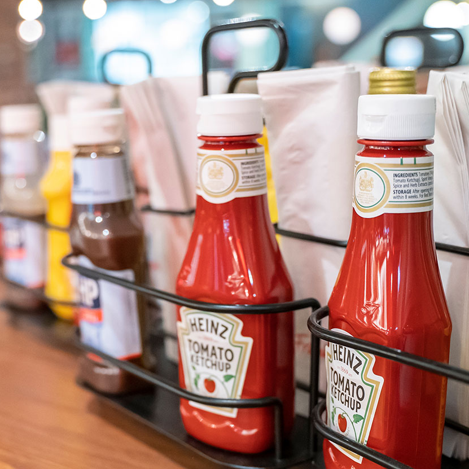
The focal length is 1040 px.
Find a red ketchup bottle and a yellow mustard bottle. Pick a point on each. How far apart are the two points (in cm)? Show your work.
Red ketchup bottle: pixel (388, 307), depth ≈ 50.7 cm
Yellow mustard bottle: pixel (59, 216), depth ≈ 79.4 cm
Offset in the image plane ≈ 24.8 cm
Depth offset = 79.4 − 50.7 = 28.7 cm
Distance = √(offset in the image plane² + depth offset²) = √(24.8² + 28.7²) = 37.9 cm
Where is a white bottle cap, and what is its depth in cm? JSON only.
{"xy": [396, 117], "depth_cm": 48.4}
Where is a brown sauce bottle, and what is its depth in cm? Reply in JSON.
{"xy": [108, 250], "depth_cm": 64.7}
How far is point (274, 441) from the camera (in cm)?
59.0
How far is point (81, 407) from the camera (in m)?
0.708
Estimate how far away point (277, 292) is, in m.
0.570
